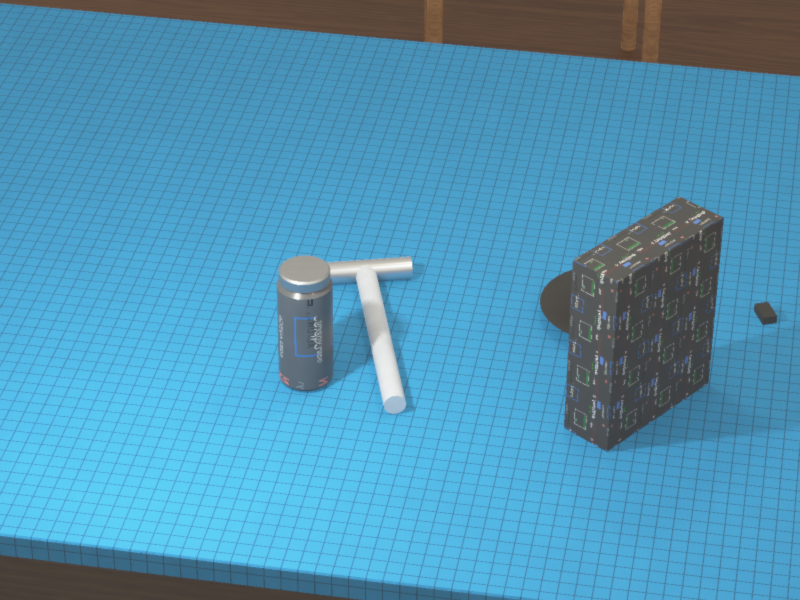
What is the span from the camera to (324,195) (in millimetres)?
3183

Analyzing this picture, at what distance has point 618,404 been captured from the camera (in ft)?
8.954

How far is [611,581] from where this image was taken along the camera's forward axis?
8.454 ft

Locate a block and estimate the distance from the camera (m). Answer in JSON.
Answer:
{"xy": [765, 313], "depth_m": 2.956}

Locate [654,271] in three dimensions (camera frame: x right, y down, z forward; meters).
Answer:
(0.268, -0.030, 2.672)

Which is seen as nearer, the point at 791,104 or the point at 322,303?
the point at 322,303

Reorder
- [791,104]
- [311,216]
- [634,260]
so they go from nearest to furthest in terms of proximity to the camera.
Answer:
[634,260], [311,216], [791,104]

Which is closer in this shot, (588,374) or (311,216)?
(588,374)

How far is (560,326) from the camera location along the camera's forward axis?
2920 millimetres

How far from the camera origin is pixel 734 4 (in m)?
5.046

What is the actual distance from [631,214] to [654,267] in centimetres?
48.8

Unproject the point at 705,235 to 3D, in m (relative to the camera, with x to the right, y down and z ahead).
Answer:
(0.327, -0.069, 2.719)

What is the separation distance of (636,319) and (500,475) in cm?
22.2

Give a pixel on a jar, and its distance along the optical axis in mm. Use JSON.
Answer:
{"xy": [305, 323], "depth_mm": 2782}

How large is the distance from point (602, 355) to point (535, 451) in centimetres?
14.0

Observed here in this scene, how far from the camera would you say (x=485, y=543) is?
2.625 meters

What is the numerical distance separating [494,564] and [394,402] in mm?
275

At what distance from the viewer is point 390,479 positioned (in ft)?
8.897

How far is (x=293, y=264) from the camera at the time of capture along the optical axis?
2.785 m
